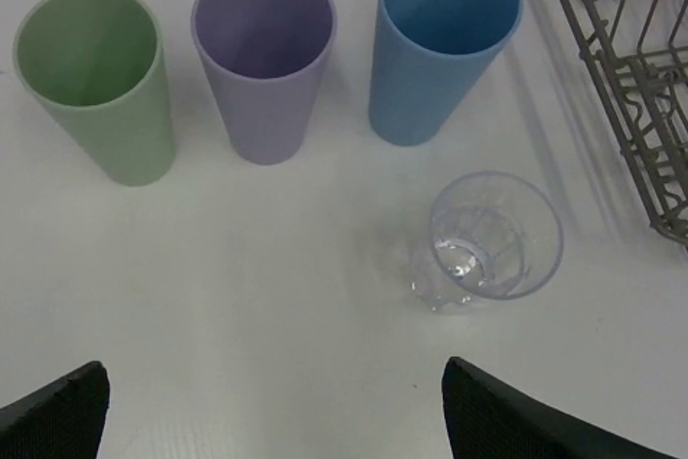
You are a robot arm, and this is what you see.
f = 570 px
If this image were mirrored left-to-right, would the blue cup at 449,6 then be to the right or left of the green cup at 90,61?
left
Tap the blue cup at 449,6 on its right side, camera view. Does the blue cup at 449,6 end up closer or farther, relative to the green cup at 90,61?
closer
